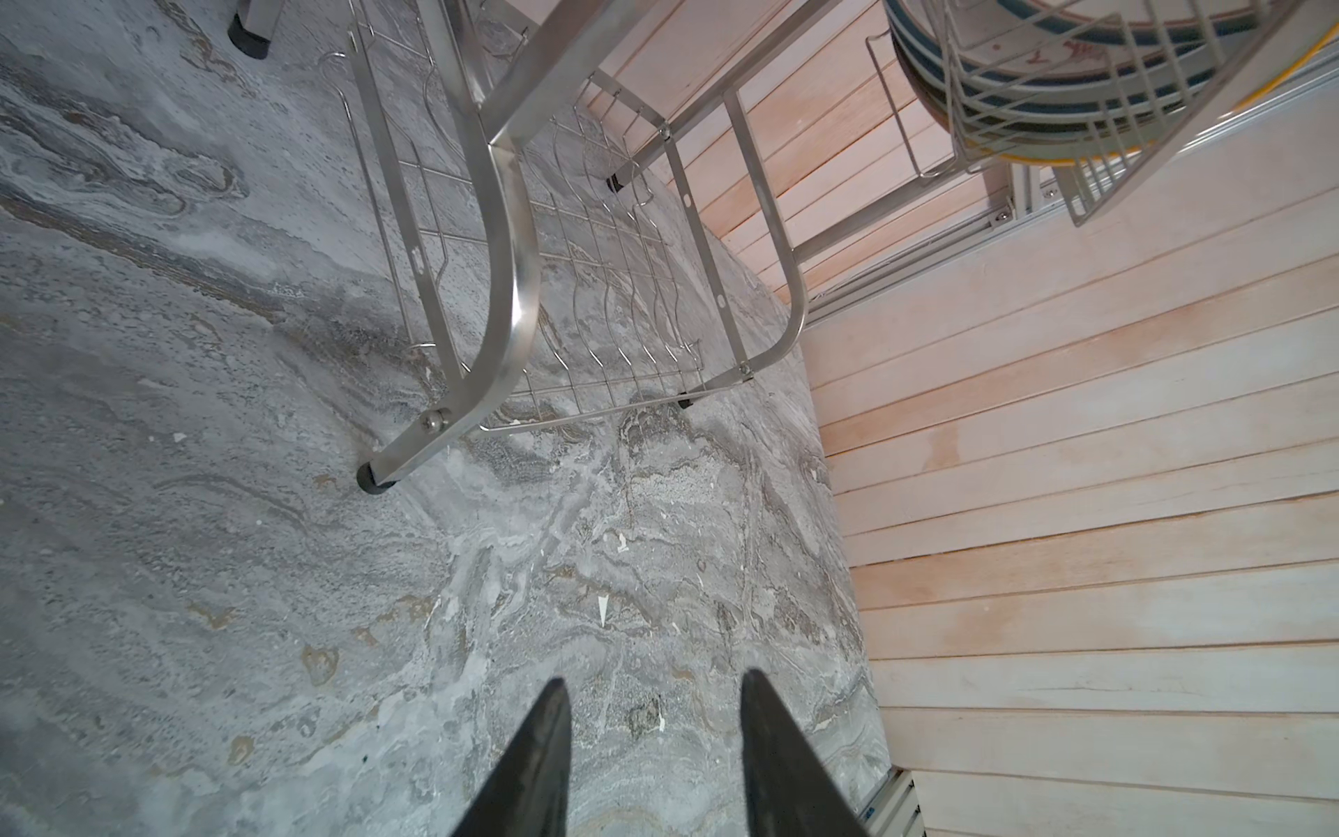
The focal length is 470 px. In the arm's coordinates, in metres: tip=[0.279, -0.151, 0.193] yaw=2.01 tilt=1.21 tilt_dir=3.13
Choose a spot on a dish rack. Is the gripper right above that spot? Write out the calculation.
Dish rack: at (565, 344)
Where the gripper would land: (334, 710)
Error right in the picture ≈ 0.087 m
Error up in the picture ≈ 0.237 m
Picture right, in the arm's axes = (cos(yaw), sin(yaw)) = (cos(2.01), sin(2.01)) = (-0.425, 0.905)
Picture up, in the arm's axes = (-sin(yaw), cos(yaw)) = (-0.905, -0.425)
Move = error right * picture right + error up * picture up = 0.087 * (-0.425, 0.905) + 0.237 * (-0.905, -0.425) = (-0.251, -0.022) m
New position = tip + move = (0.279, -0.151) + (-0.251, -0.022) = (0.028, -0.173) m
Length of the move = sqrt((-0.251)^2 + (-0.022)^2) = 0.252 m
Lined up (within 0.02 m)? 0.252 >= 0.02, so no
